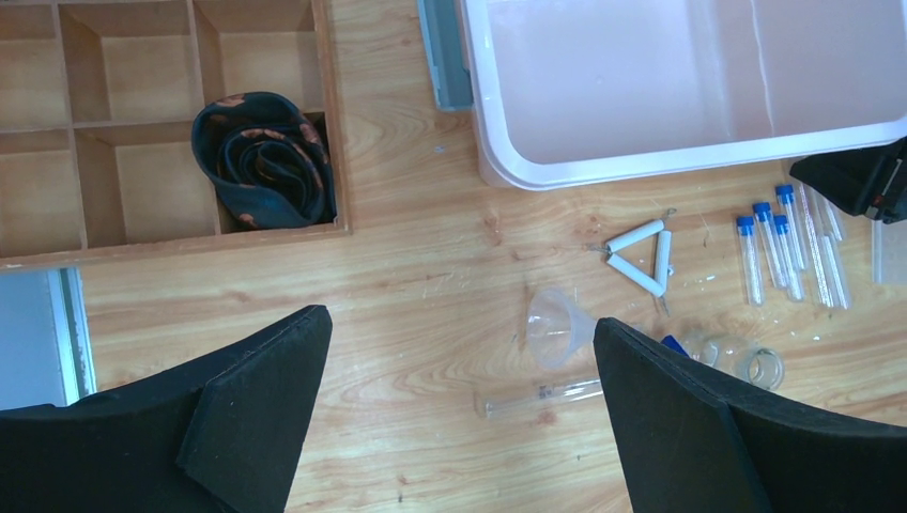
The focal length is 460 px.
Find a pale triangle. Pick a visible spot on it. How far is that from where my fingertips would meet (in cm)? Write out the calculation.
Where the fingertips would meet: pixel (459, 318), depth: about 14.9 cm
Pale triangle: pixel (635, 235), depth: about 40.4 cm
Ahead = object depth - fingertip depth = 40.4 - 14.9 = 25.5 cm
Right of the fingertips: about 15.4 cm
Down from the fingertips: about -4.1 cm
Straight-line distance = sqrt(ahead^2 + right^2 + down^2) = sqrt(25.5^2 + 15.4^2 + (-4.1)^2) = 30.1 cm
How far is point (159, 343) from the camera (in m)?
0.354
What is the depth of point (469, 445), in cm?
38.7
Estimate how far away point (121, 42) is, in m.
0.351
